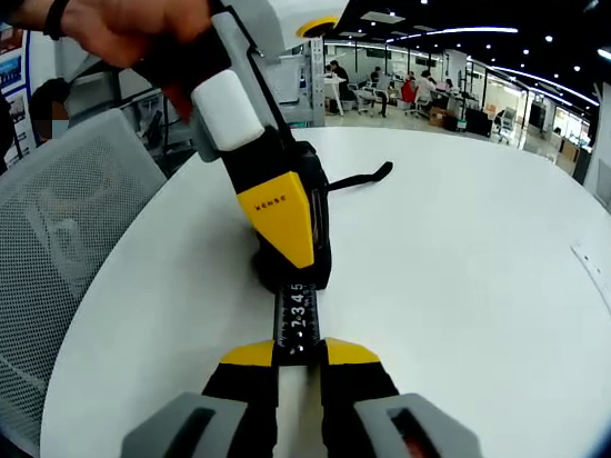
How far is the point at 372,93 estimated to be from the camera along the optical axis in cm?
404.9

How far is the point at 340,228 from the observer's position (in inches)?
8.42

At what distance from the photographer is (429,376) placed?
103 millimetres

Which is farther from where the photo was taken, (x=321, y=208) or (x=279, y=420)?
(x=321, y=208)

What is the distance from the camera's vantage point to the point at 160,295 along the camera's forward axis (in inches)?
6.09

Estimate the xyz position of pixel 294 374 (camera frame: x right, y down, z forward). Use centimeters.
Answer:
(-0.6, 8.0, 11.2)

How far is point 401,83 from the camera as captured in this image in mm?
4322

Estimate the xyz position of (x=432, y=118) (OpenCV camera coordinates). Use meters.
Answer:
(2.510, -2.177, 3.766)

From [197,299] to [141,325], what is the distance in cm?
5.1

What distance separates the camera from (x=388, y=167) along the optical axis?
31.2 cm

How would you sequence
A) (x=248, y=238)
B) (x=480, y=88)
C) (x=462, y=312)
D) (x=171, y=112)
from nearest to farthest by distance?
1. (x=462, y=312)
2. (x=248, y=238)
3. (x=171, y=112)
4. (x=480, y=88)

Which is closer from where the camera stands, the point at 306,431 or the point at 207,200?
the point at 306,431

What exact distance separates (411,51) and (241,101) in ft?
22.074

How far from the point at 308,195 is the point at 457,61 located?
21.290 feet

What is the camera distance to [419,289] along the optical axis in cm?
15.4

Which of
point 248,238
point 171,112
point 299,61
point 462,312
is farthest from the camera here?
point 171,112

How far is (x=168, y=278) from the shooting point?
16.8 cm

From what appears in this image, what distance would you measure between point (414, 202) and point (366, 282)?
13.5 centimetres

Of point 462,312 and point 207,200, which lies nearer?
point 462,312

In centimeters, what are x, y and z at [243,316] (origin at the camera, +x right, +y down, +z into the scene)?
(-4.1, 5.8, 14.4)

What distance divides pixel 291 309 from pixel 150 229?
19.9 centimetres

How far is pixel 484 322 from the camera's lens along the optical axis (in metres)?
0.123

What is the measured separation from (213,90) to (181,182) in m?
0.269
